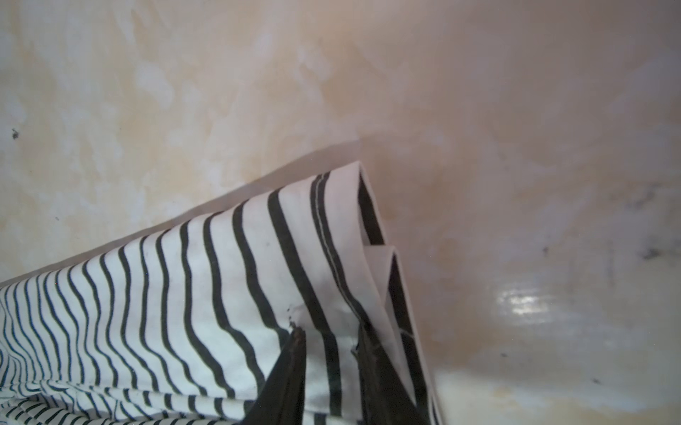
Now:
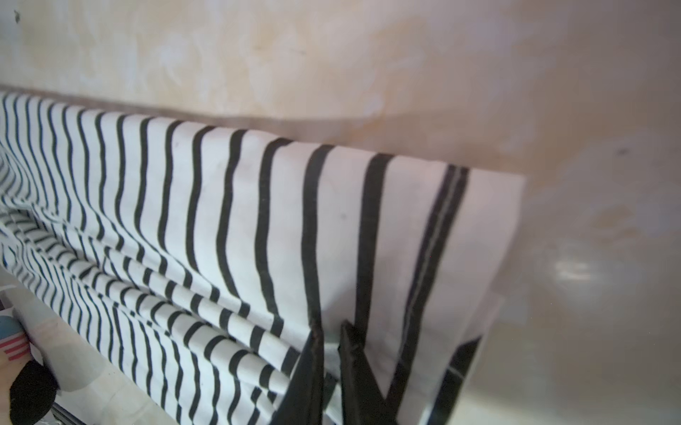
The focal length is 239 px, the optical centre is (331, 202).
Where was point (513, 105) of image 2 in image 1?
[439, 315]
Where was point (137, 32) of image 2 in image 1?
[150, 189]
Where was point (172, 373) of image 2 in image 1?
out of view
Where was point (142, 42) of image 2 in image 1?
[154, 198]
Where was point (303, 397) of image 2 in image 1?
on the gripper
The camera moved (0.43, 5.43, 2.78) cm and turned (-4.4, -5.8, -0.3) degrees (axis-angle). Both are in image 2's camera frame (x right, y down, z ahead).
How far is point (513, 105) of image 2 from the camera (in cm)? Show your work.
In image 1: (439, 315)
Lens distortion: small
Without the rotation = (439, 315) rotated by (4.4, 5.8, 0.3) degrees = (465, 299)
Disparity in y = 299 - 105 = 194 px
Pixels from centre = 299 - 202 = 97 px
Depth = (focal length · move down - pixels from centre · move ahead) / disparity = (239 · 5.43 - 97 · 2.78) / 194 = (1297.77 - 269.66) / 194 = 1028.11 / 194 = 5.3 cm
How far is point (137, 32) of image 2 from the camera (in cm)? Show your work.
In image 1: (150, 189)
Lens distortion: small, but non-square pixels can throw off triangulation
Estimated depth ≈ 10.6 cm
